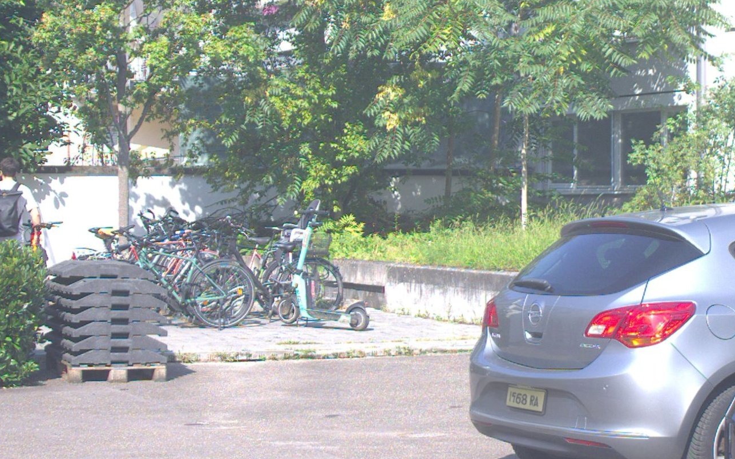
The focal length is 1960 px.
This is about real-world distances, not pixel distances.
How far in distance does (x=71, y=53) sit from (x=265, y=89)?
3.10 metres

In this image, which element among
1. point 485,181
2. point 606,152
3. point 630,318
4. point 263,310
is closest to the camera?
point 630,318

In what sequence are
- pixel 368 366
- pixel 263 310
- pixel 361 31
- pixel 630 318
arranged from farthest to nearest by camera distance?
pixel 361 31 → pixel 263 310 → pixel 368 366 → pixel 630 318

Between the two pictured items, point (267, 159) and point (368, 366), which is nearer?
point (368, 366)

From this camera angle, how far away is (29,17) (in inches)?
1126

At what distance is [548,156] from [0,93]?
787cm

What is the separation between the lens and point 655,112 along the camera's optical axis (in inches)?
1114

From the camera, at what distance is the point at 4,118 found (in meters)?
27.4

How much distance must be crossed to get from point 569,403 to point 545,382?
21 cm

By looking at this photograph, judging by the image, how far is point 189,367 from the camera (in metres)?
17.5

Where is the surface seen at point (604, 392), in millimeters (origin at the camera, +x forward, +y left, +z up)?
(9044, -1098, -748)

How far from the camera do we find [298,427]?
43.9 ft

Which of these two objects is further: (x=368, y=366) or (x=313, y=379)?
(x=368, y=366)

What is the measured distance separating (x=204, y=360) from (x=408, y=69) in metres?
10.7

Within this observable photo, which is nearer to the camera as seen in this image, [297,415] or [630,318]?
[630,318]

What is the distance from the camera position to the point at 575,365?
9.40m

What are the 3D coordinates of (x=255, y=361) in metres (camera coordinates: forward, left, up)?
(17.94, 1.03, -1.20)

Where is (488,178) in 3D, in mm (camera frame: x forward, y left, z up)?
(26195, -1627, 676)

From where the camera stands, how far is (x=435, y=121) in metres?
24.6

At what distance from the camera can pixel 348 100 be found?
25052 mm

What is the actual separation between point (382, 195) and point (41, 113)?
528 centimetres

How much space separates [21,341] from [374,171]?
10.9m

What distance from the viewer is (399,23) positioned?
77.2ft
